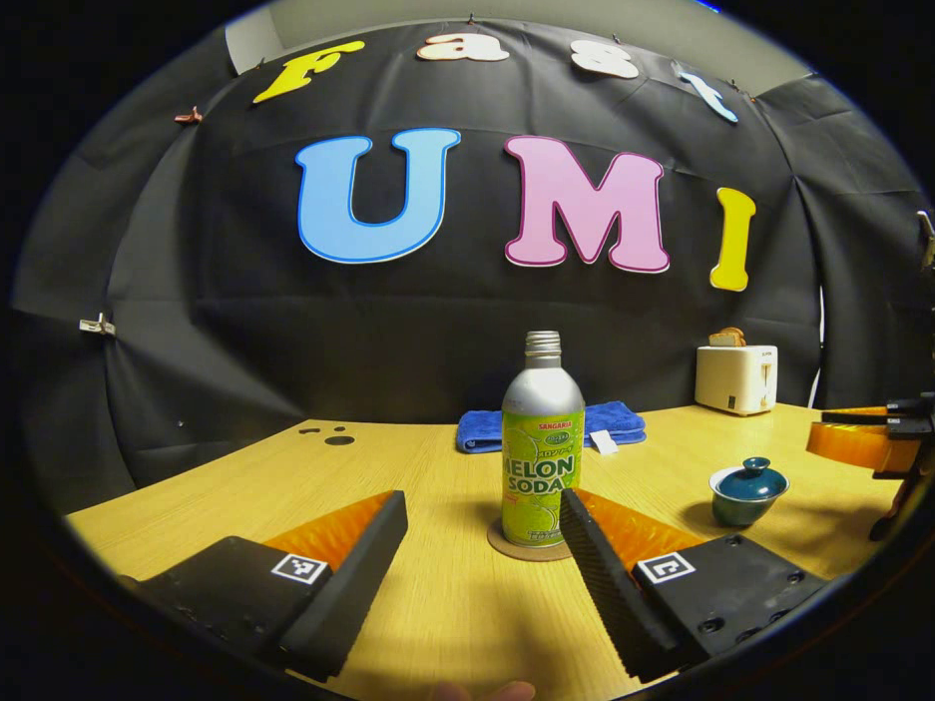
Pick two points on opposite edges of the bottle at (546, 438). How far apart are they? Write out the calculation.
Physical size ≈ 6.0 cm
Edge pixels: (502, 438), (583, 438)
Size in the image = 583 − 502 = 81 px
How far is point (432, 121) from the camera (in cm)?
50.1
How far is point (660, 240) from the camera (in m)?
0.57
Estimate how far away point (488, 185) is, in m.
0.53
